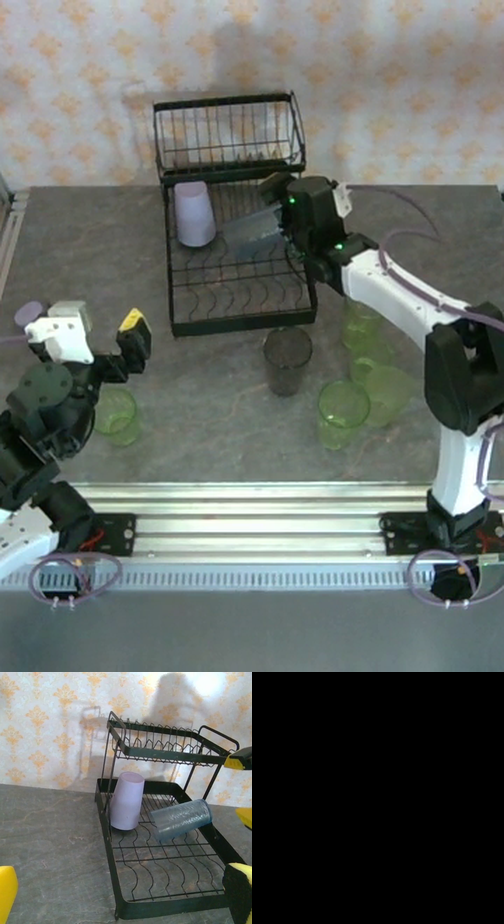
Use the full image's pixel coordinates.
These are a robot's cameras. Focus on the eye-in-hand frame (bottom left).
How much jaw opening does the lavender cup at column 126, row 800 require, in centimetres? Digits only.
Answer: 7.4
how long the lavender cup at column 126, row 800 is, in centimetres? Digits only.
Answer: 14.3
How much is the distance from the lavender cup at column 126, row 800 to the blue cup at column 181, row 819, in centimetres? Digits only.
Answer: 14.3
